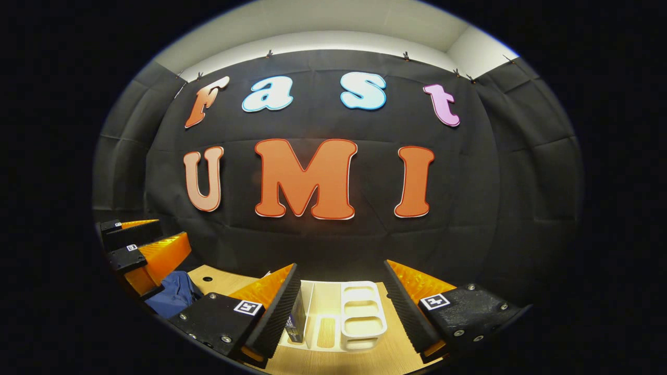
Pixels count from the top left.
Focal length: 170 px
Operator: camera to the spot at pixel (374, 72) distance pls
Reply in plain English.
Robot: In this image, the depth of the spot at pixel (374, 72) is roughly 56.5 cm.
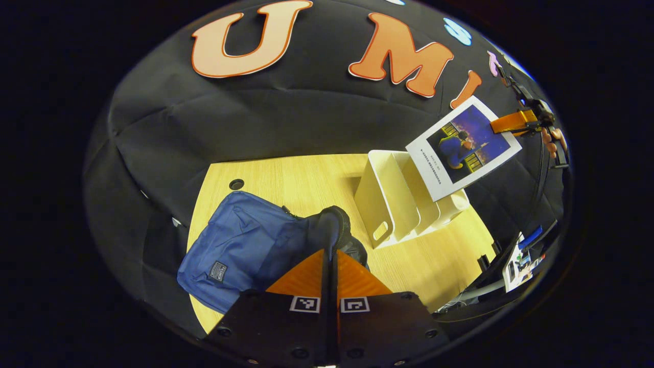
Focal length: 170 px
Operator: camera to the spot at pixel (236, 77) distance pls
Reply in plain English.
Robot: In this image, the depth of the spot at pixel (236, 77) is roughly 29.9 cm.
